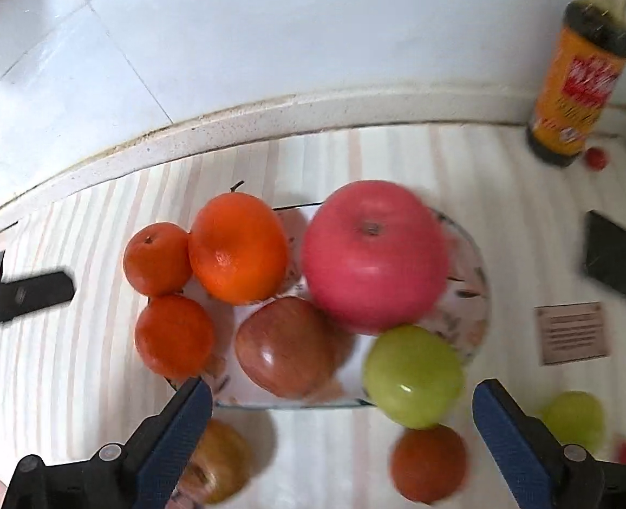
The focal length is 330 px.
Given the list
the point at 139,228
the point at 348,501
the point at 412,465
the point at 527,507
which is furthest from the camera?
the point at 139,228

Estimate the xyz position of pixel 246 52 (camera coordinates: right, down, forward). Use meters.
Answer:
(-0.064, -0.184, 0.265)

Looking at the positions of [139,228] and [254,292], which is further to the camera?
[139,228]

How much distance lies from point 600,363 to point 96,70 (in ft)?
1.760

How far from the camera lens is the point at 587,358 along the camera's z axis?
7.71 inches

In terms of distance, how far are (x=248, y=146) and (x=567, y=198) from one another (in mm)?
335

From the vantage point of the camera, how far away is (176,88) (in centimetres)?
29.6

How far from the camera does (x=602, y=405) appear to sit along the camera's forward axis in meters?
0.176

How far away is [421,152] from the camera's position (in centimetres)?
30.6

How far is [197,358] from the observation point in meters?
0.226

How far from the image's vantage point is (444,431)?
17.4cm

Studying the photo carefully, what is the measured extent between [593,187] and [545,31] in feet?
0.545

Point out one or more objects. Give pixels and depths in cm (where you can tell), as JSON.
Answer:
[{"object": "glass plate", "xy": [478, 288]}, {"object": "dark red apple", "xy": [286, 345], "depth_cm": 19.2}, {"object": "sauce bottle", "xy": [581, 71], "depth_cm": 17.2}, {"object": "big red apple", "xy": [373, 256], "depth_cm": 18.0}, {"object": "small green fruit", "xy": [573, 418], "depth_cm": 15.0}, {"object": "green apple", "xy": [413, 375], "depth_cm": 15.8}]

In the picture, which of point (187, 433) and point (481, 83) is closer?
point (187, 433)

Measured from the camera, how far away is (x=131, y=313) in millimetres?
304

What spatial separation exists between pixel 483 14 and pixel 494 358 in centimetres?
28.6

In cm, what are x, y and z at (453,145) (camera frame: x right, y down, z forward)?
(13.6, -11.1, 30.2)

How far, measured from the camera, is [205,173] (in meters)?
0.355
